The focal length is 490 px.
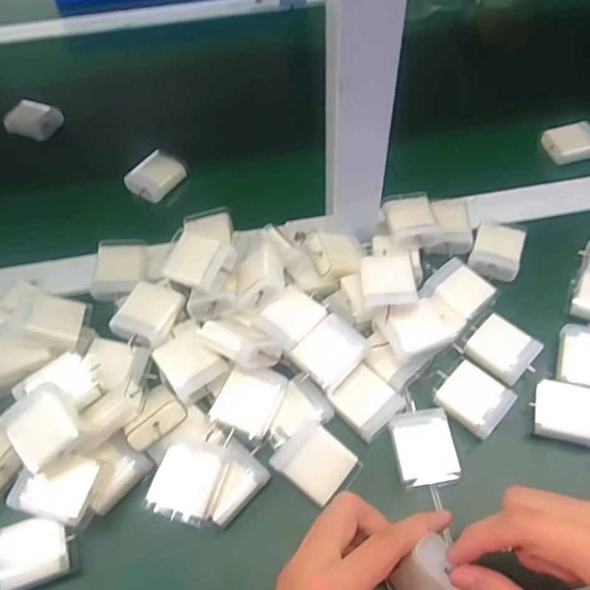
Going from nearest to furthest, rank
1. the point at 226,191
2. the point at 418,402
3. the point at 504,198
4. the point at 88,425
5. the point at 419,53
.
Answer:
the point at 88,425
the point at 418,402
the point at 504,198
the point at 226,191
the point at 419,53

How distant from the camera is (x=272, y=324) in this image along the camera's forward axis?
14.94 inches

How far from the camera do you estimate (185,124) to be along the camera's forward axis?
0.783 metres

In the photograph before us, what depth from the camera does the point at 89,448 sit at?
340 mm

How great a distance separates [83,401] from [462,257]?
1.075ft

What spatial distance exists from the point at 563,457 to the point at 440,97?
120.5cm

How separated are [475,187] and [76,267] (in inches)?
50.41

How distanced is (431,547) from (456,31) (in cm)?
128.2

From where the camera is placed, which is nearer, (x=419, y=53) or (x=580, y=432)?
(x=580, y=432)

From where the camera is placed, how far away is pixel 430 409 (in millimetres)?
358

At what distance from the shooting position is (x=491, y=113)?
4.611ft

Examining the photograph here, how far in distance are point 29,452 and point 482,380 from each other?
1.038 feet

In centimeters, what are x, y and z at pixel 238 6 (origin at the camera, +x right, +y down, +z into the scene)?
(-8.0, -41.1, 73.1)

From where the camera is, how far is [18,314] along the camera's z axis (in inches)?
14.48

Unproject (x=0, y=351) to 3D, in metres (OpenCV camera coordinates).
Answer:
(-0.222, 0.044, 0.383)

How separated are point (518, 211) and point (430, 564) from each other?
320 mm

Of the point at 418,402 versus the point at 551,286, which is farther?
the point at 551,286

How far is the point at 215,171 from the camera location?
0.805 metres

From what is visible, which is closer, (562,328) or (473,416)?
(473,416)

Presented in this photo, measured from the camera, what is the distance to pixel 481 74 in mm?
1320

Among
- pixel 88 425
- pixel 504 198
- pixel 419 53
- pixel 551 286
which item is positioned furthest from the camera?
pixel 419 53

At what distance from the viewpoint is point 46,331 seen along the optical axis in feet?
1.215

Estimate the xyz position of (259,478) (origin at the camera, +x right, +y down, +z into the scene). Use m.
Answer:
(-0.024, 0.126, 0.335)
